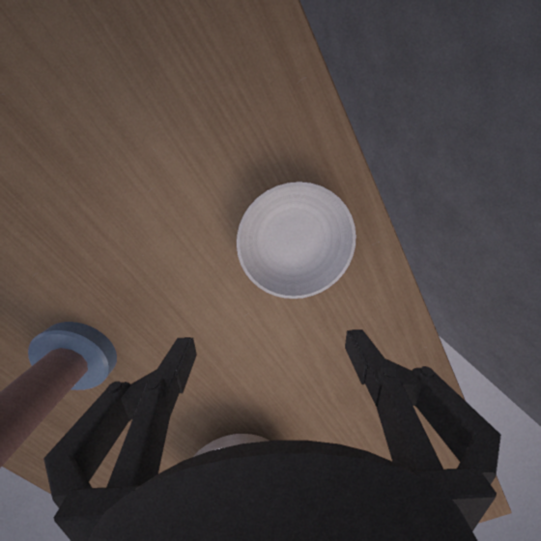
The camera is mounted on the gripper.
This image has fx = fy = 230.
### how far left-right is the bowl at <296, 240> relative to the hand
right: 30 millimetres

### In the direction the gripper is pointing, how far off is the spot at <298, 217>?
136 millimetres

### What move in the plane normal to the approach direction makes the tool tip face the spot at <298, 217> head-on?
right: 32 millimetres / up: 40 millimetres

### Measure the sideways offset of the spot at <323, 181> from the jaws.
right: 55 millimetres

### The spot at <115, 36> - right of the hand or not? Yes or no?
no

